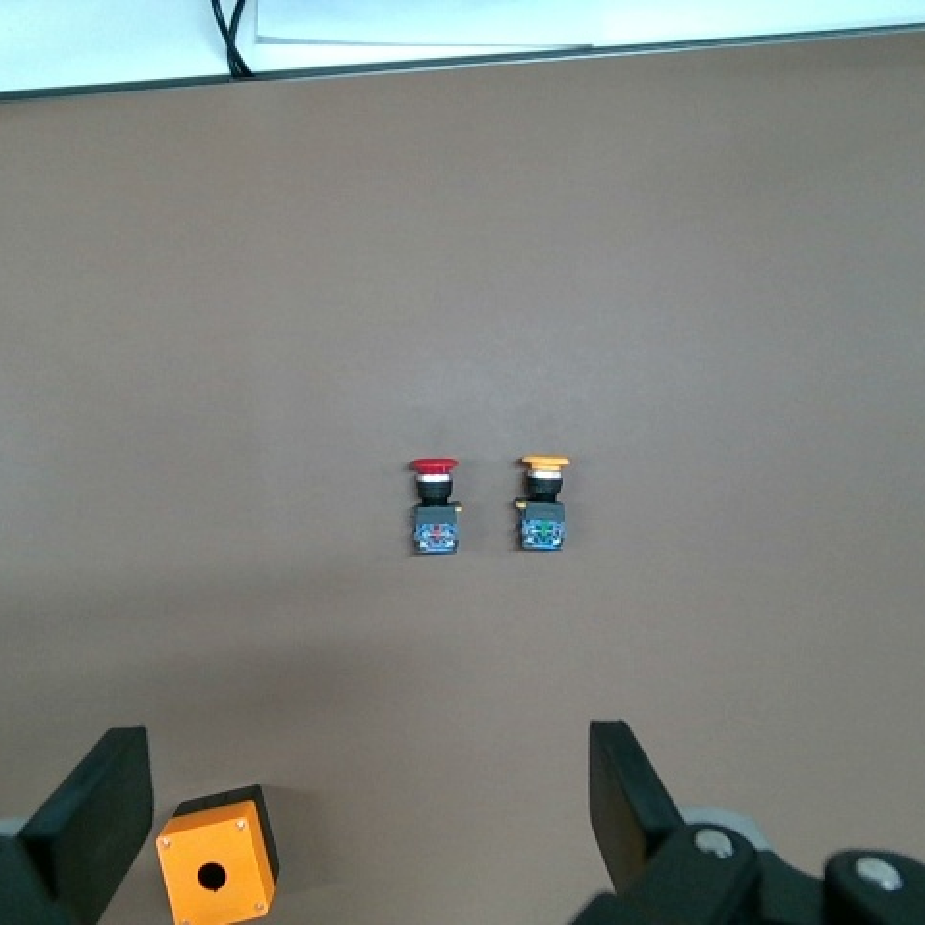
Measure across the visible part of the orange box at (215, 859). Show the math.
True span ≈ 8.7 cm
Edges: (161, 872), (274, 847)
Span in the image = √((274 − 161)² + (872 − 847)²) = 116 px
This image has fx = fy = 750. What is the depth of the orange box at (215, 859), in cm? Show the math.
Distance = focal length × true span ÷ span in the image = 750 × 8.7 ÷ 116 = 56.2 cm
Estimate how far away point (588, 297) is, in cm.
63.7
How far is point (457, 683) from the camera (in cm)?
63.2
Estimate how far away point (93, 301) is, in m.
0.627
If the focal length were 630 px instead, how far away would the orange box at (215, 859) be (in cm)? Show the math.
Distance = focal length × true span ÷ span in the image = 630 × 8.7 ÷ 116 = 47.2 cm
